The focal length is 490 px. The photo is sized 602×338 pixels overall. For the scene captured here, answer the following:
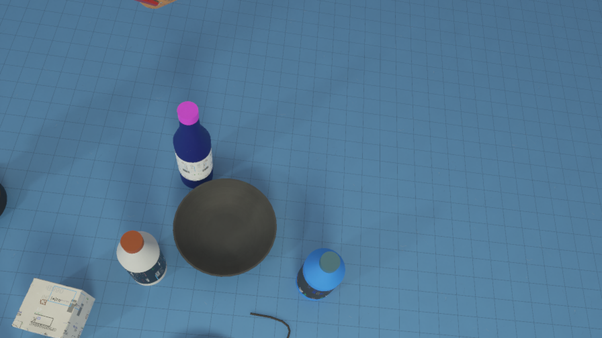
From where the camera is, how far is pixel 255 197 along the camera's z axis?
0.875 meters

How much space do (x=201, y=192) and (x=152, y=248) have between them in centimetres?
16.9

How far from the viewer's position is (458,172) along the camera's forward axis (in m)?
0.993

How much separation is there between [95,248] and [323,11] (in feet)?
2.293

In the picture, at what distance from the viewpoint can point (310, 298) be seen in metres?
0.835

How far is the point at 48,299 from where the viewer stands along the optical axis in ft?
2.348

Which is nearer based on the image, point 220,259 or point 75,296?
point 75,296

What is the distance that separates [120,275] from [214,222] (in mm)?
179

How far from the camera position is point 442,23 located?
115.5 centimetres

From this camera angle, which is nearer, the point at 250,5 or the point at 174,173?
the point at 174,173

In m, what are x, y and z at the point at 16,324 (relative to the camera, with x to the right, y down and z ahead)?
(-0.405, 0.222, 0.696)

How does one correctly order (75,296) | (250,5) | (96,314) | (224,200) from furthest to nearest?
1. (250,5)
2. (224,200)
3. (96,314)
4. (75,296)

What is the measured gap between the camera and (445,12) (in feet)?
3.838

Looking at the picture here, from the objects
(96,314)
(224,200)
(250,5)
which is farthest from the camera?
(250,5)

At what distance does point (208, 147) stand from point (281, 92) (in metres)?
0.279

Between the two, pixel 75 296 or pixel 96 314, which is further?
pixel 96 314

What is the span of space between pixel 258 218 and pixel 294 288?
0.138 m

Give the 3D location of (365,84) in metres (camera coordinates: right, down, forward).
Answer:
(0.139, -0.183, 1.052)

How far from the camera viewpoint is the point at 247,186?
870mm

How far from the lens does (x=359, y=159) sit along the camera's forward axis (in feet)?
3.195

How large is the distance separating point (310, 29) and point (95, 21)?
0.457 meters

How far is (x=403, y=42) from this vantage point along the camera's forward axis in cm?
111.4

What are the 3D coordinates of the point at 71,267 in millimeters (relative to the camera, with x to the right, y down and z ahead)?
(-383, 164, 816)
